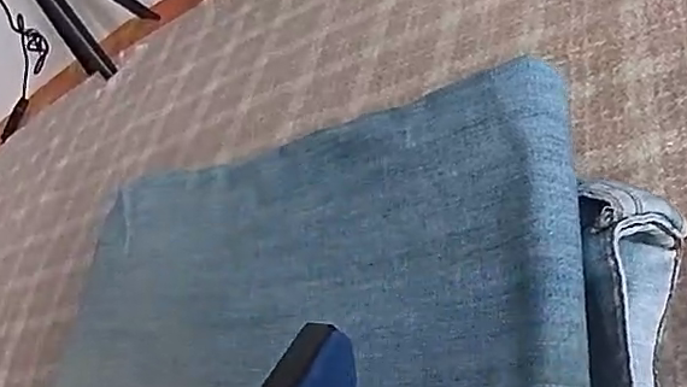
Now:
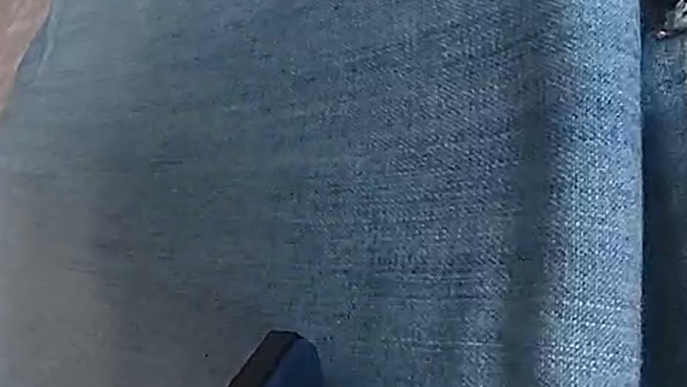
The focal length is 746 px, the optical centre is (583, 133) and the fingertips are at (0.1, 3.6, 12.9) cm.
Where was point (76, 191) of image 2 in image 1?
[182, 343]
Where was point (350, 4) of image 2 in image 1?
[394, 214]
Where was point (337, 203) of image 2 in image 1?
[398, 344]
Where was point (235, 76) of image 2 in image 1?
[310, 261]
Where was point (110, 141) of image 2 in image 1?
[200, 307]
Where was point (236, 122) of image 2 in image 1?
[316, 293]
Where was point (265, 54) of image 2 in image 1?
[333, 246]
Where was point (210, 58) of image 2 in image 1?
[287, 247]
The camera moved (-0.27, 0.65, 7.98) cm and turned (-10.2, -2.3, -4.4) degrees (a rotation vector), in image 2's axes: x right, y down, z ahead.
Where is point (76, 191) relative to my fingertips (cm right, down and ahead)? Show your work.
Match in image 1: (182, 343)
Lens distortion: too large to triangulate
Estimated depth ≈ 16.4 cm
Right of the camera ≈ -13.5 cm
Down from the camera ≈ 1.5 cm
From the fingertips = (right, down, depth) − fingertips = (-13.5, 1.5, 16.4) − (0.1, 3.6, 12.9) = (-13.6, -2.1, 3.5) cm
If I closed now, would that point be between the fingertips? no
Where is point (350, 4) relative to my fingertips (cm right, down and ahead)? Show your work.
Match in image 1: (394, 214)
Lens distortion: small
With the camera's turn undone = (394, 214) rotated by (10.2, 2.3, 4.4) degrees = (425, 67)
Parallax in x = 425 − 350 = 75 px
Pixels from centre = 425 − 583 = -158 px
Depth = (focal length × move right − pixels from centre × move ahead) / parallax = (746 × (-0.27) − (-158) × 7.98) / 75 = (-201.42 − (-1260.84)) / 75 = 1059.42 / 75 = 14.1 cm
Right of the camera ≈ -4.6 cm
Down from the camera ≈ -2.6 cm
From the fingertips = (right, down, depth) − fingertips = (-4.6, -2.6, 14.1) − (0.1, 3.6, 12.9) = (-4.7, -6.2, 1.2) cm
If I closed now, would that point be between the fingertips? no
